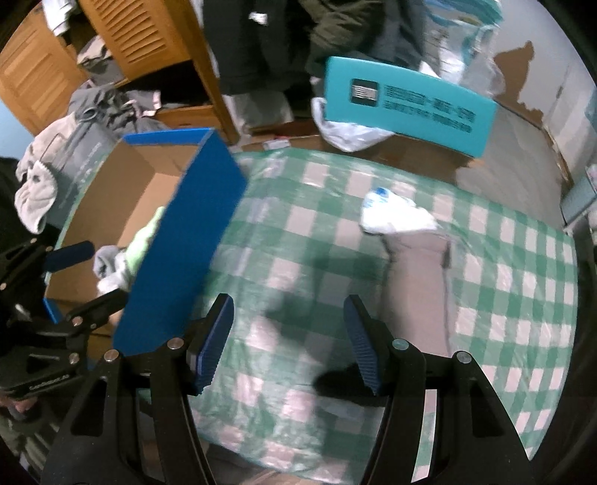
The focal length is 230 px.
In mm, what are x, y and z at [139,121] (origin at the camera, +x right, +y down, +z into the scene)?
(-647, -518, 741)

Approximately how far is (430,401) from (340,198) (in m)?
0.27

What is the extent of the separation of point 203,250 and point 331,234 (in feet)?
0.50

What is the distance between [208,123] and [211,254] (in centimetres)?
70.6

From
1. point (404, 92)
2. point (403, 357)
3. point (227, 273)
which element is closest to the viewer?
point (403, 357)

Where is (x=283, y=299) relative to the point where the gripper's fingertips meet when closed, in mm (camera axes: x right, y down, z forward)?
(-8, 28, 119)

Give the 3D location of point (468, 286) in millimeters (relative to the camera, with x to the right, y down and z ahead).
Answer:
(225, 56, 221)

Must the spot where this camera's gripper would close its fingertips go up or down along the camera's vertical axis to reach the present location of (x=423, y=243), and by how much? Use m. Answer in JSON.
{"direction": "up", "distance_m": 0.035}

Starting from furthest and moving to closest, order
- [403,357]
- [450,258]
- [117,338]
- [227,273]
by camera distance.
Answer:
1. [227,273]
2. [450,258]
3. [117,338]
4. [403,357]

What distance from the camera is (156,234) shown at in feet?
0.59

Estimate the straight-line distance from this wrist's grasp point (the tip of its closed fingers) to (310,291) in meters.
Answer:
0.12

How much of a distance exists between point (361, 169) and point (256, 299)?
0.21m

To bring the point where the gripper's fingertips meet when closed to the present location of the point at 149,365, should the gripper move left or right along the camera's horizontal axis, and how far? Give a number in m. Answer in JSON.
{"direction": "left", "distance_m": 0.052}

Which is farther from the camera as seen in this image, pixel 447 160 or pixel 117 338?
pixel 447 160

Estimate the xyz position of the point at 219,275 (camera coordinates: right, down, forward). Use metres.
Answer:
(-0.084, 0.041, 0.265)

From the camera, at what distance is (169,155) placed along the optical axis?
0.29 meters

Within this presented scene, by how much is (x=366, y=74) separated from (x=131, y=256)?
0.48 metres

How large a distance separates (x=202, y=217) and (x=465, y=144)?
1.578 ft

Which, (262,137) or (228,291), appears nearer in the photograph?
(228,291)

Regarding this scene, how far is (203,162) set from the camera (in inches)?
8.42

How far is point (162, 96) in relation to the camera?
0.75m

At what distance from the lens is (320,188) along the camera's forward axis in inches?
11.38

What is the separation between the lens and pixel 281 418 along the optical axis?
0.639 ft

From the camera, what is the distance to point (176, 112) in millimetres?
747

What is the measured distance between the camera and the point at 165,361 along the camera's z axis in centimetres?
6.2

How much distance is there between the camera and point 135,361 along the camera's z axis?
0.06 m

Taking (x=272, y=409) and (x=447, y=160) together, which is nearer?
(x=272, y=409)
